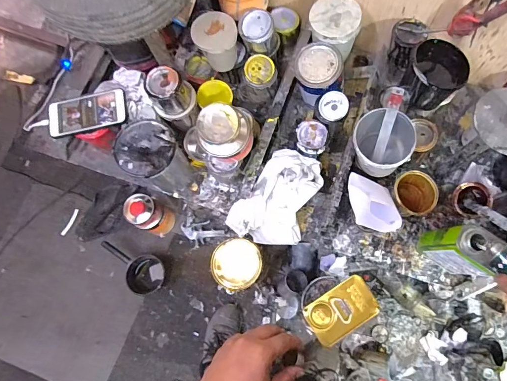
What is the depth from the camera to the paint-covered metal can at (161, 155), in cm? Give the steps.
Edges: (138, 121), (185, 200)
True size across the line of sight ≈ 19.4 cm
Size in pixels = √((185 - 138)² + (200 - 121)²) = 92 px
Focal length ≈ 360 px
Depth = focal length · true size / size in pixels = 360 · 19.4 / 92 = 75.9 cm
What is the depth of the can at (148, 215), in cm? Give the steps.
Edges: (125, 200), (171, 230)
True size across the line of sight ≈ 19.6 cm
Size in pixels = √((171 - 125)² + (230 - 200)²) = 55 px
Depth = focal length · true size / size in pixels = 360 · 19.6 / 55 = 128.3 cm
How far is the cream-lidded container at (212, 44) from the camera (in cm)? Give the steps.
Edges: (216, 11), (216, 72)
True size across the line of sight ≈ 13.1 cm
Size in pixels = 72 - 11 = 61 px
Depth = focal length · true size / size in pixels = 360 · 13.1 / 61 = 77.3 cm
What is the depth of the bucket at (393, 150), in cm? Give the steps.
Edges: (384, 108), (384, 177)
True size across the line of sight ≈ 13.8 cm
Size in pixels = 177 - 108 = 69 px
Depth = focal length · true size / size in pixels = 360 · 13.8 / 69 = 72.0 cm
